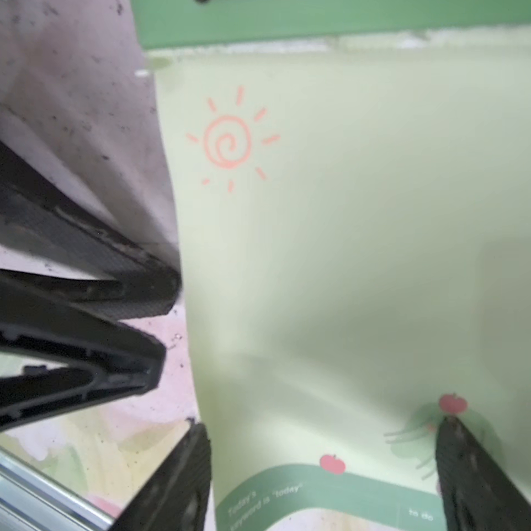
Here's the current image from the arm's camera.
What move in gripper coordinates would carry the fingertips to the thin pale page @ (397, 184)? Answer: 0.6 in right; 2.5 in up; 0.3 in forward
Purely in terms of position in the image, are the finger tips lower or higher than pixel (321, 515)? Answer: higher
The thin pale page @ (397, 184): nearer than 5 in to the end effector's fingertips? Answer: yep
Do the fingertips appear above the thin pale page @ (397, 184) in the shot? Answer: nope
